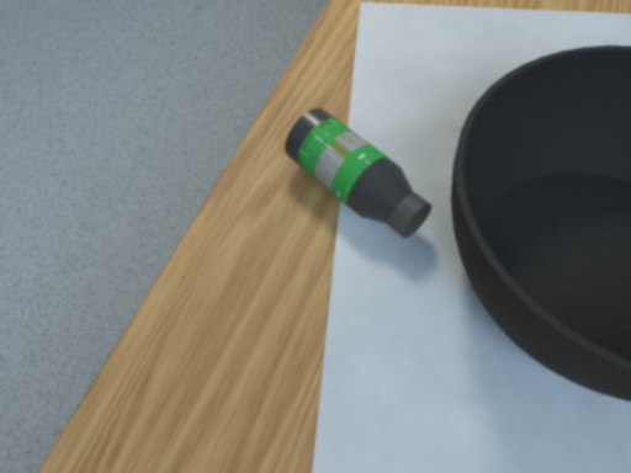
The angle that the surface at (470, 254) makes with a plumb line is 8 deg.
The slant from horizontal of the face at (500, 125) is 76 deg.
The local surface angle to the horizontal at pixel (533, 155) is 64 deg.
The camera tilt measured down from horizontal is 58 deg.
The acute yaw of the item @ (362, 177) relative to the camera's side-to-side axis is 47 deg.
